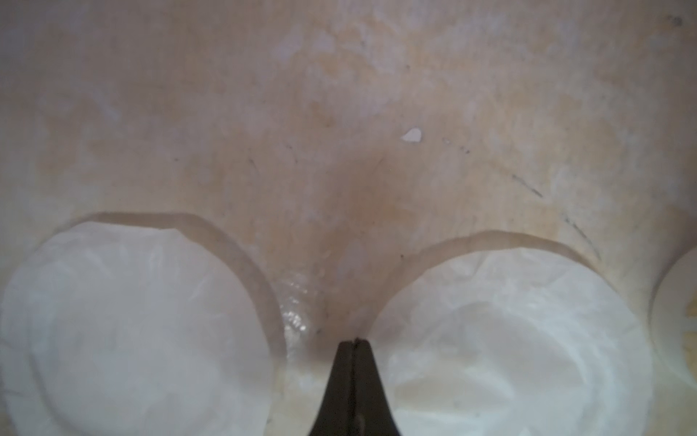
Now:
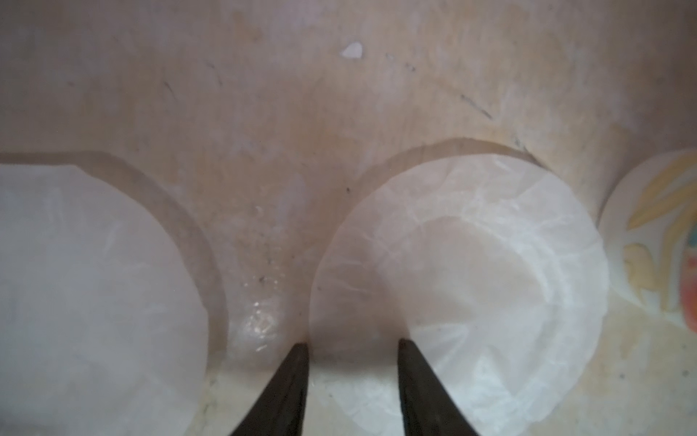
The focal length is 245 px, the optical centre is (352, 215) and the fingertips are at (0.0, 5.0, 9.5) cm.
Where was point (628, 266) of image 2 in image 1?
[687, 353]
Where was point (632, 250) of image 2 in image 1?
[691, 338]
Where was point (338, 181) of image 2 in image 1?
[393, 248]
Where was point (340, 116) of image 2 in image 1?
[398, 191]
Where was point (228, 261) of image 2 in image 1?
[291, 313]
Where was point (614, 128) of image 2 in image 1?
[669, 209]
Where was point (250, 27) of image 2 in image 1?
[324, 116]
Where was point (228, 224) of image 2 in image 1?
[293, 280]
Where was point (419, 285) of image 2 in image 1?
[453, 367]
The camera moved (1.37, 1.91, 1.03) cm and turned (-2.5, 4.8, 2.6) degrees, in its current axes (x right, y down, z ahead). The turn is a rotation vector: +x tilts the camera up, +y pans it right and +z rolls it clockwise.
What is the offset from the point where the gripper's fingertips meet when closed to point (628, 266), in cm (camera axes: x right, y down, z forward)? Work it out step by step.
Match in image 1: (687, 353)
Lens distortion: small, but non-square pixels can throw off triangulation
Estimated depth ≈ 8.9 cm
Right of the camera = (x − centre x) × depth / focal length = (628 − 352) × 8.9 / 245 = 10.0 cm
Down from the camera = (y − centre y) × depth / focal length = (266 − 215) × 8.9 / 245 = 1.9 cm
Offset = (right, down, depth) − fingertips = (10.0, 1.9, 8.9) − (0.0, 5.0, 9.5) = (10.0, -3.1, -0.6) cm
Between the fingers? no
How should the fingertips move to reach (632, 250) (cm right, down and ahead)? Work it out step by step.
Match in image 1: (691, 338)
Lens distortion: small, but non-square pixels can throw off triangulation
Estimated depth ≈ 8.7 cm
Right of the camera = (x − centre x) × depth / focal length = (632 − 352) × 8.7 / 245 = 9.9 cm
Down from the camera = (y − centre y) × depth / focal length = (250 − 215) × 8.7 / 245 = 1.2 cm
Offset = (right, down, depth) − fingertips = (9.9, 1.2, 8.7) − (0.0, 5.0, 9.5) = (9.9, -3.8, -0.8) cm
Between the fingers? no
